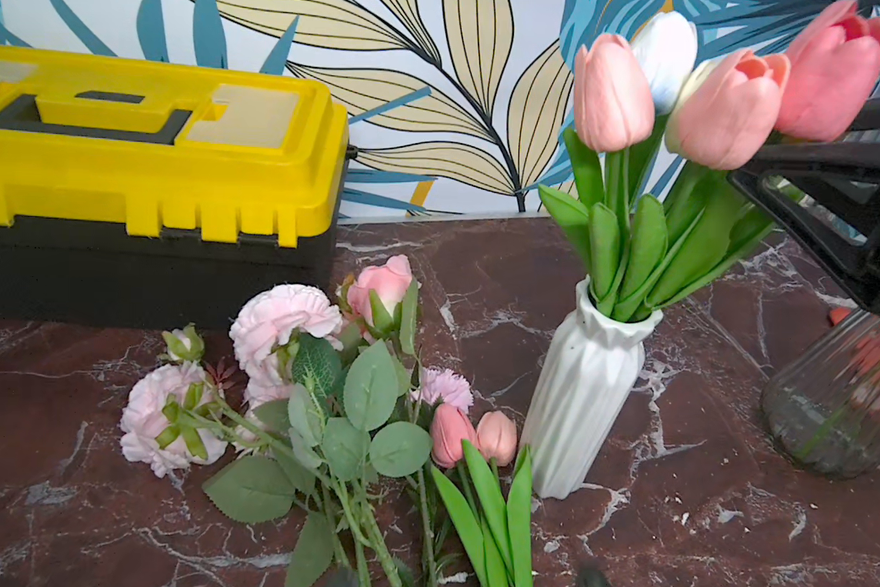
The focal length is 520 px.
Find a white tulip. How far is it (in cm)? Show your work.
Position in the image: (665, 45)
Opposite edges: (643, 70), (697, 49)
Span in pixels = sqrt((697 - 643)^2 + (70 - 49)^2) = 58 px
True span ≈ 2.7 cm
Distance = focal length * true span / span in pixels = 520 * 2.7 / 58 = 24.2 cm
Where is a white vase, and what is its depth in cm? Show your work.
Position in the image: (594, 361)
Opposite edges: (540, 378), (619, 411)
Span in pixels = sqrt((619 - 540)^2 + (411 - 378)^2) = 86 px
True span ≈ 5.5 cm
Distance = focal length * true span / span in pixels = 520 * 5.5 / 86 = 33.3 cm
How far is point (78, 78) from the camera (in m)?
0.424
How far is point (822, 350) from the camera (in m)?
0.445
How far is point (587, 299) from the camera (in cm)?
31.6
